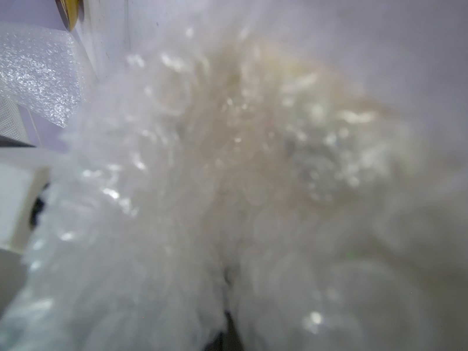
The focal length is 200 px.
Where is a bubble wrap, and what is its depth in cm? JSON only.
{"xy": [30, 62], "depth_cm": 33.6}
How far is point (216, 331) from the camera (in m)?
0.06
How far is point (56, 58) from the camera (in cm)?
34.1
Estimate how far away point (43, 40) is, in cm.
34.7
